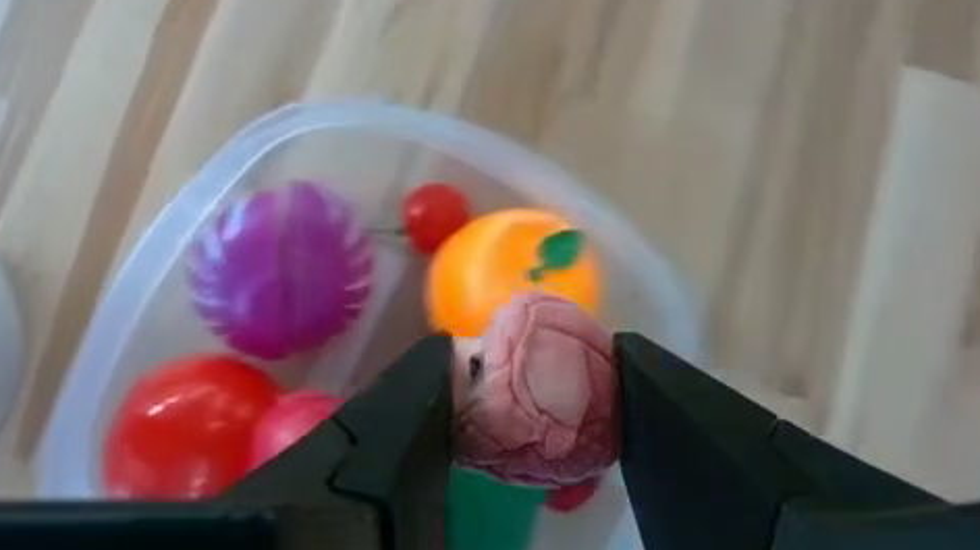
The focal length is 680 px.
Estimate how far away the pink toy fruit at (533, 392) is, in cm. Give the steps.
Real size: about 2.8 cm
Edge pixels: (530, 293), (537, 484)
Size in pixels = sqrt((537 - 530)^2 + (484 - 293)^2) = 191 px
Distance = focal length * real size / size in pixels = 680 * 2.8 / 191 = 10.0 cm
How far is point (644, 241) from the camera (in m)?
0.239
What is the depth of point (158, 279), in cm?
22.0
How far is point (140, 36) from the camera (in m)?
0.234
